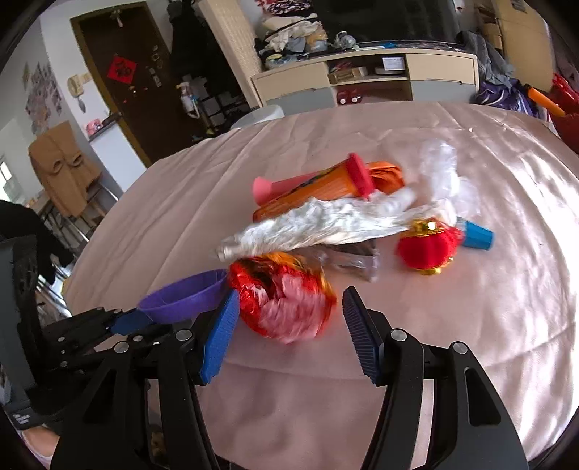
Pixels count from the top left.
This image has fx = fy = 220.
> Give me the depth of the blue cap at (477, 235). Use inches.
4.4 in
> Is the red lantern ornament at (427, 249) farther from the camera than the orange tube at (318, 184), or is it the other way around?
The orange tube
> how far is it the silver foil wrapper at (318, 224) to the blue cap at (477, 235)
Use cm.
11.4 cm
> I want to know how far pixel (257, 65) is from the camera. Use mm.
1247 mm
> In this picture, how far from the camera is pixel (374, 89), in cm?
117.6 cm
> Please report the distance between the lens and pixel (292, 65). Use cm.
108.7 cm
